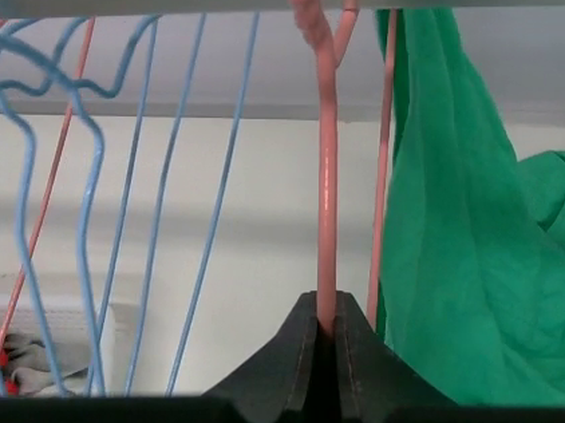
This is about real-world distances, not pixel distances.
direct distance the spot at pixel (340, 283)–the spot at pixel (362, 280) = 1.0 inches
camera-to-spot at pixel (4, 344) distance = 24.2 inches
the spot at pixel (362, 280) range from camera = 23.7 inches
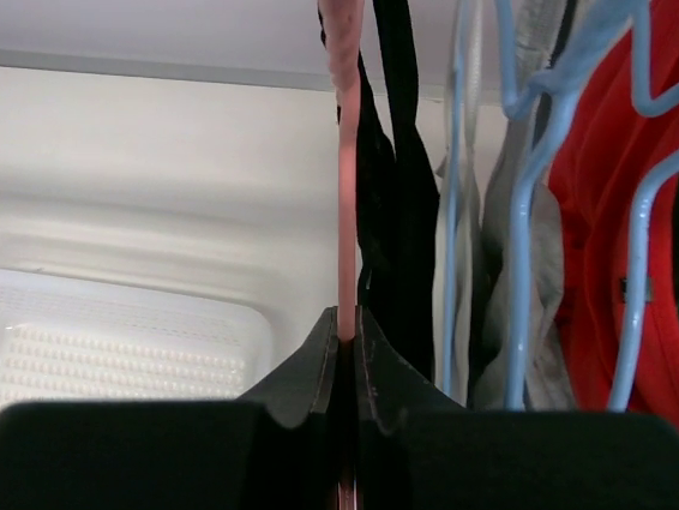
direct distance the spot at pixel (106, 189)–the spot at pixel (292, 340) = 11.3 inches
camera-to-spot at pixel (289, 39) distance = 21.4 inches
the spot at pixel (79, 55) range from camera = 24.2 inches
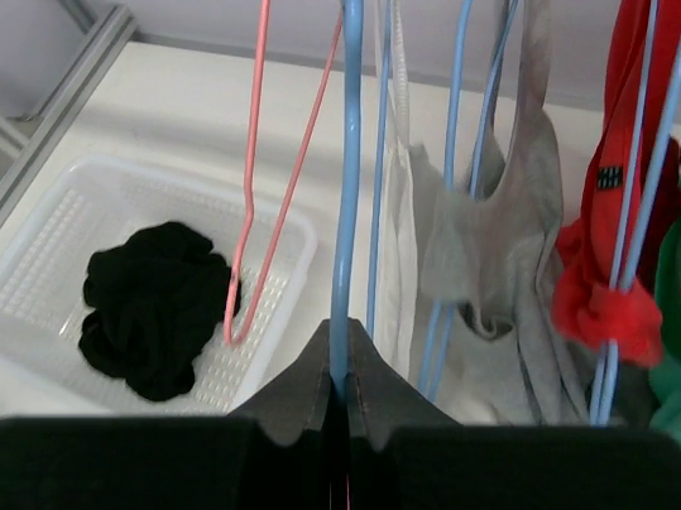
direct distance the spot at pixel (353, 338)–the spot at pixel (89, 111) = 32.6 inches
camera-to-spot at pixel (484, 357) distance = 15.7 inches
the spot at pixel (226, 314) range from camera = 21.5 inches
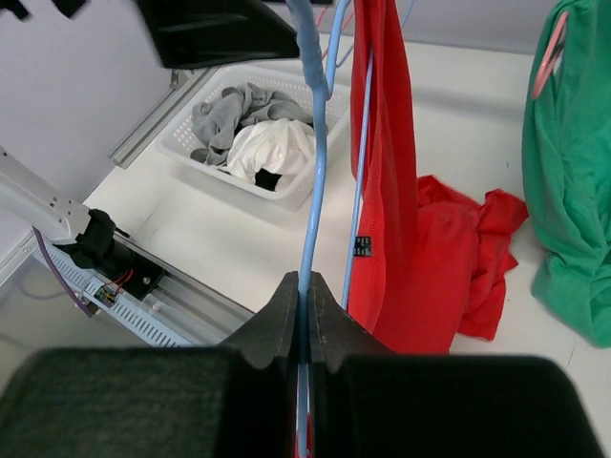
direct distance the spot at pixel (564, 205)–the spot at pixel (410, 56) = 21.9 inches
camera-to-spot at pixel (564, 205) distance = 16.3 inches
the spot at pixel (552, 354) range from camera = 18.5 inches
